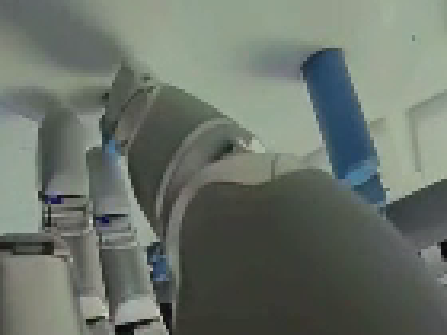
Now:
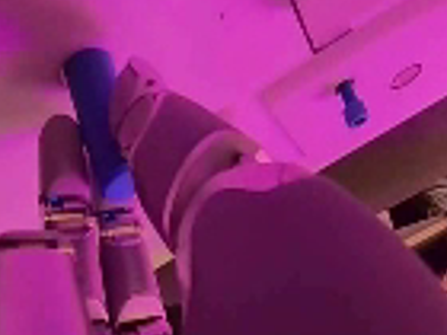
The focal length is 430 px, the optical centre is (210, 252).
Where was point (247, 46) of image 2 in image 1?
[421, 67]
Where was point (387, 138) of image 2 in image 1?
out of view
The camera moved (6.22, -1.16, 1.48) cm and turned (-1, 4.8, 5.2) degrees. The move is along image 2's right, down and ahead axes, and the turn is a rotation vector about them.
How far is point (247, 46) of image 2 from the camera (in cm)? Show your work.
In image 1: (421, 67)
Lens distortion: too large to triangulate
Estimated depth ≈ 17.4 cm
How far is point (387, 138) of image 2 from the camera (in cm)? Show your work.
In image 1: out of view, so can't triangulate
Estimated depth ≈ 36.0 cm
